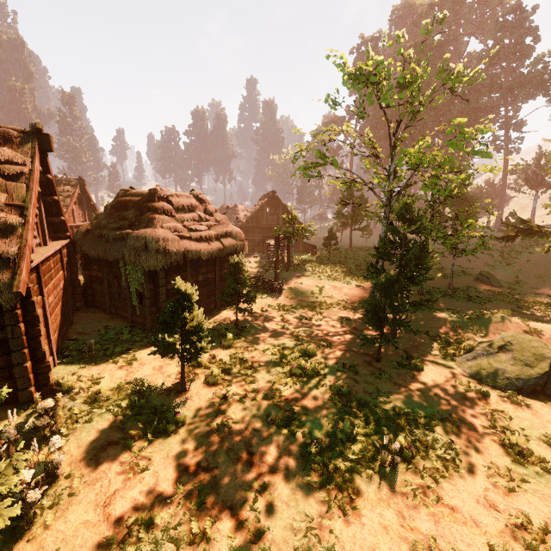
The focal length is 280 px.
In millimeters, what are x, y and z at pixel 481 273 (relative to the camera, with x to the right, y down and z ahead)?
(16431, -172, 21953)

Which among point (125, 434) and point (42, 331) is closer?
point (125, 434)

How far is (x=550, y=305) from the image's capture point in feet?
57.4

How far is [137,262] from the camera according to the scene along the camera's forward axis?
11.8 m

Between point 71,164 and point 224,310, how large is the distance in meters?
90.5

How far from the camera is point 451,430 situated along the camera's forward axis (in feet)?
24.6

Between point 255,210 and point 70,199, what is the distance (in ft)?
63.4

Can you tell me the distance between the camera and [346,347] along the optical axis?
1214 centimetres

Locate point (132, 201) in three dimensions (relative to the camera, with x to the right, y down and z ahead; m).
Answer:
(-7.06, -3.67, 13.58)

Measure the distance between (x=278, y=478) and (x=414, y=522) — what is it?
107 inches

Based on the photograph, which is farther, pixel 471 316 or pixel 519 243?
pixel 519 243

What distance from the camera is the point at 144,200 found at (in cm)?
1357

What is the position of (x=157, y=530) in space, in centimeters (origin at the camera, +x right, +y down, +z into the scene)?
(-216, 467, 504)

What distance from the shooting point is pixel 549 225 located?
33.7 metres

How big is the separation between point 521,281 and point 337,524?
90.0 feet

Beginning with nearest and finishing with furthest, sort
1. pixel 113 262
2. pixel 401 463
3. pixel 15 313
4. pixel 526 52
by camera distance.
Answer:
pixel 401 463 → pixel 15 313 → pixel 113 262 → pixel 526 52

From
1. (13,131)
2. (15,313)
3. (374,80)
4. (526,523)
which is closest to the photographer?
(526,523)

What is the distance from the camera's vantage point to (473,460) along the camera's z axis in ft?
21.7

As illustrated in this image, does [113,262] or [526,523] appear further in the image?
[113,262]

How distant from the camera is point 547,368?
30.2 feet

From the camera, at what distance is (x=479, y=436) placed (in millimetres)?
7320

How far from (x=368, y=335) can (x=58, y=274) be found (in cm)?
1405

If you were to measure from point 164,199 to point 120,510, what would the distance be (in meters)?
11.9
